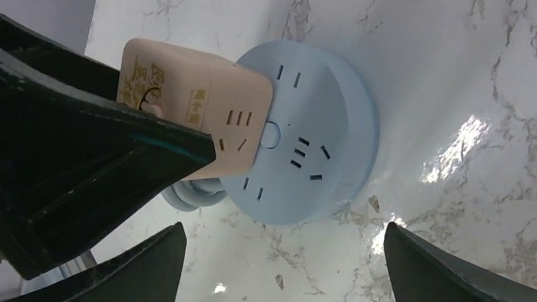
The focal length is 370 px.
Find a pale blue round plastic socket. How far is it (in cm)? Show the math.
Pixel: (318, 149)
Edge pixels: (291, 223), (316, 48)
Size in the image = sqrt((316 - 291)^2 + (223 - 48)^2) = 177 px
True size ≈ 9.0 cm
Distance = focal length * true size / size in the image = 370 * 9.0 / 177 = 18.8 cm
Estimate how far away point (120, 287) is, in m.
0.094
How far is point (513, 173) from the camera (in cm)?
15.3
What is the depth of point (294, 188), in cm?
19.2
